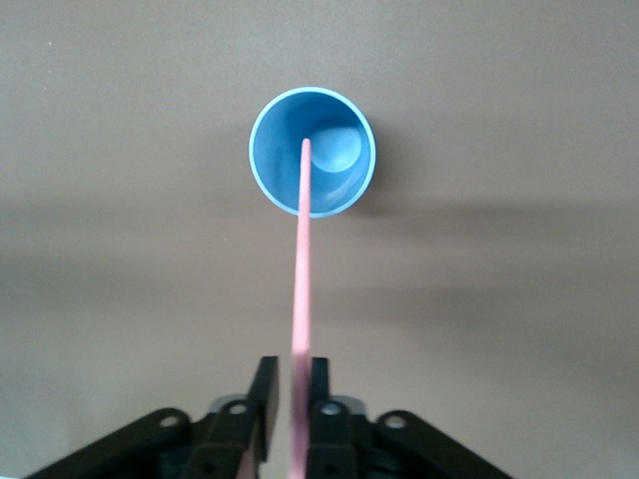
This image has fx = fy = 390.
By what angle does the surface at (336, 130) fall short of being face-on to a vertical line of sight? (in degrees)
5
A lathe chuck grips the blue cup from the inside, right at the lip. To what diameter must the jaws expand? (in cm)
7
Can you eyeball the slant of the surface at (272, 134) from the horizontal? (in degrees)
78
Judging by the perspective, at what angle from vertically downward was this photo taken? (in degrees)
19
